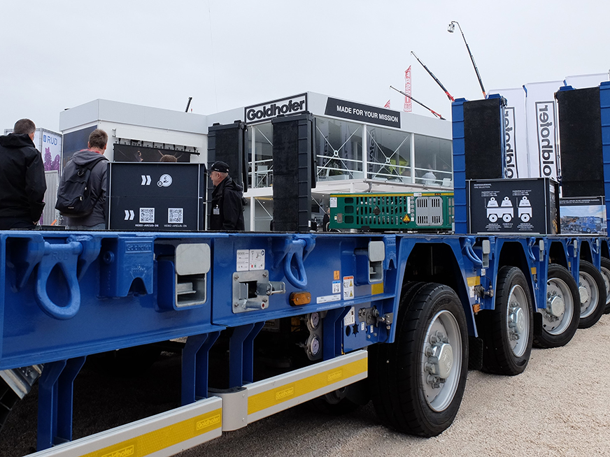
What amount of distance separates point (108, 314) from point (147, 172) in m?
3.09

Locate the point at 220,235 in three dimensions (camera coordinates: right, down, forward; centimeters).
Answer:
(-33, 3, 209)

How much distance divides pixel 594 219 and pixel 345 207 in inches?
200

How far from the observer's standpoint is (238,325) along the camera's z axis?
230 centimetres

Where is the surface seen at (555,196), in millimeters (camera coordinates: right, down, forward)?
(3832, -497, 8345)

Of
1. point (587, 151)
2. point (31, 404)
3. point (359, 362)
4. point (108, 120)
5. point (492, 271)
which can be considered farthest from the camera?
point (108, 120)

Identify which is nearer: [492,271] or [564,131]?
[492,271]

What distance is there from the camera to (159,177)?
464 centimetres

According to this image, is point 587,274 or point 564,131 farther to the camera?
point 564,131

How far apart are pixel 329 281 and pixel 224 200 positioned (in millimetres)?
2606

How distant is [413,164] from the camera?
24.5 metres

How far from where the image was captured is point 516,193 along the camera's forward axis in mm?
8037

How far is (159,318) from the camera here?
1.89 meters

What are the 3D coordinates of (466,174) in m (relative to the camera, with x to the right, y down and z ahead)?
(2.89, -0.97, 9.72)

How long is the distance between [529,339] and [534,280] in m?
0.68

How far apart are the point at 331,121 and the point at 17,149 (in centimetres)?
1845

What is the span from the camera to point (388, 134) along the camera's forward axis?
24545mm

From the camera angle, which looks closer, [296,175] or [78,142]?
[296,175]

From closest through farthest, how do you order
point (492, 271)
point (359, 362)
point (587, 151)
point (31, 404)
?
point (359, 362) → point (31, 404) → point (492, 271) → point (587, 151)

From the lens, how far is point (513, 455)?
10.8ft

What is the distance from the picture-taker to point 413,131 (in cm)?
2418

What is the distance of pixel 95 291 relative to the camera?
1.68 m

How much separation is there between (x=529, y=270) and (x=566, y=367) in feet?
3.52
